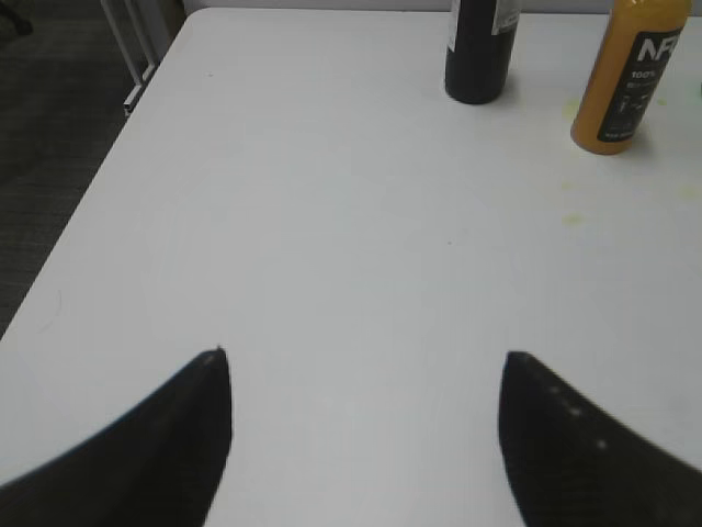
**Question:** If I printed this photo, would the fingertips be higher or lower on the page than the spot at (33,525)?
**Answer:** higher

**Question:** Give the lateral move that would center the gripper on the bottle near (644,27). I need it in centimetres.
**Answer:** right by 20.3 cm

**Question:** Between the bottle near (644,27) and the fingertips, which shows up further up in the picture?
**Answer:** the bottle near (644,27)

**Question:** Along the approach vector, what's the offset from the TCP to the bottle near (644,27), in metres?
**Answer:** ~0.318 m

